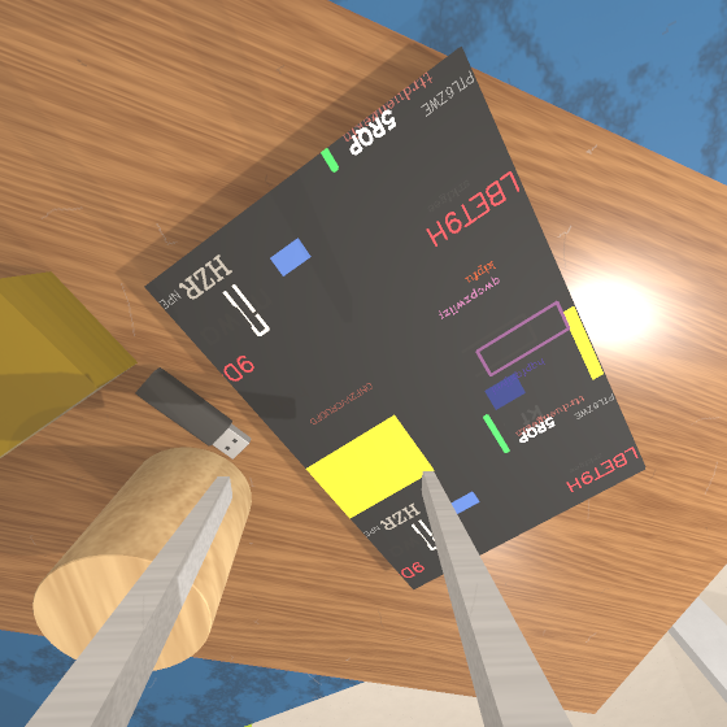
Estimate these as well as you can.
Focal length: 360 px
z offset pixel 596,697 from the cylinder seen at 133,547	5.7 inches
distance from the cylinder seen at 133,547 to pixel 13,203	5.1 inches
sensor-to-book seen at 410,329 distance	5.6 inches
